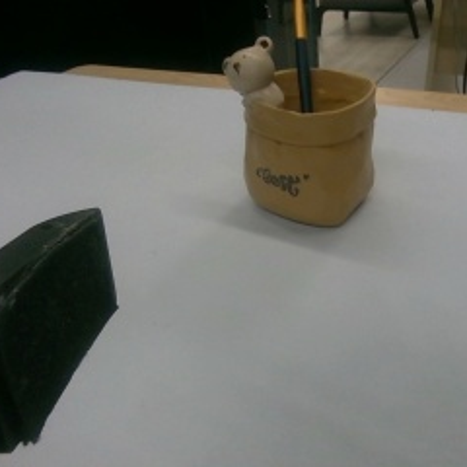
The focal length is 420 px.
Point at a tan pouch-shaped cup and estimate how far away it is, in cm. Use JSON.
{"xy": [308, 164], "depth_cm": 23.9}
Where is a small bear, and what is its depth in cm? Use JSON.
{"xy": [250, 65], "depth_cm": 22.9}
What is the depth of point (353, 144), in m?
0.238
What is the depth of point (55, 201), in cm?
32.3
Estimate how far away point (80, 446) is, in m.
0.169
